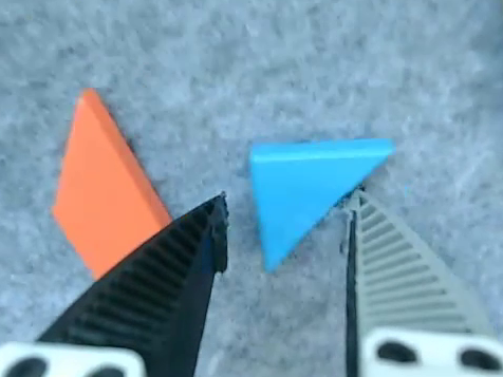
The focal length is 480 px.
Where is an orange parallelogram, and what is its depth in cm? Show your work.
Location: (106, 191)
Edge pixels: (53, 206), (135, 157)
Apparent size = √((135 − 53)² + (206 − 157)²) = 96 px
True size ≈ 2.5 cm
Distance from the camera = focal length × true size ÷ apparent size = 480 × 2.5 ÷ 96 = 12.5 cm
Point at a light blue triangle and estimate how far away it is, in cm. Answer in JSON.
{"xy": [311, 182], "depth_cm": 11.5}
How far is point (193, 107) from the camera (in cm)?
11.9
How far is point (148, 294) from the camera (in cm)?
9.2
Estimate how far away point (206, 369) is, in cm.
14.8
